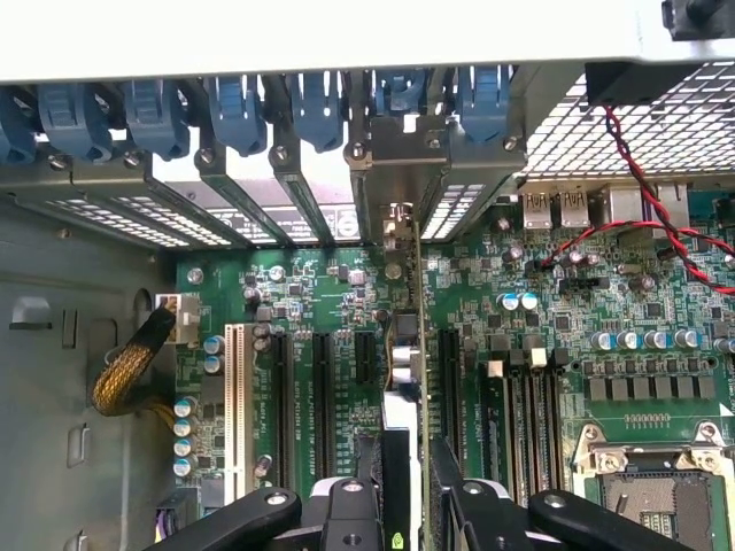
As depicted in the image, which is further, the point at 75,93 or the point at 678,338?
the point at 678,338

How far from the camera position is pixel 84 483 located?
166mm

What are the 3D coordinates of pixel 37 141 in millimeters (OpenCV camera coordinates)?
(-88, -37, 119)

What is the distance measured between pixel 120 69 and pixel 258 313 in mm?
156

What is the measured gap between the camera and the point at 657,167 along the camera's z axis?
0.616ft

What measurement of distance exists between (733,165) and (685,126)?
0.065 m

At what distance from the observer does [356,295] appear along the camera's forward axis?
227 millimetres

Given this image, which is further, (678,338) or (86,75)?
(678,338)

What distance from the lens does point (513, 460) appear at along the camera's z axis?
215 mm

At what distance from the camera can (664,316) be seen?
223 mm

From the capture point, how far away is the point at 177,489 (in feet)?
0.709

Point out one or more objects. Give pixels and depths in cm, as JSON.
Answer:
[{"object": "motherboard", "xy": [311, 288], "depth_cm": 22.8}, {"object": "CPU socket", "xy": [660, 495], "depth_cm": 21.2}, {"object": "gpu", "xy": [404, 357], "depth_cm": 16.0}]

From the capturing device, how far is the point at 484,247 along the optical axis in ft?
0.748

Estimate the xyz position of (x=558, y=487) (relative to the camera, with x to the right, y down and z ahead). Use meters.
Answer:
(0.092, 0.099, 0.214)

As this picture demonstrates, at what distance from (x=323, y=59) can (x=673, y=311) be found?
0.728 ft

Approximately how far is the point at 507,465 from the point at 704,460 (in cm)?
9.3

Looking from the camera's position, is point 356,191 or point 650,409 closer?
point 356,191

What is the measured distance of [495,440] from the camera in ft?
0.713
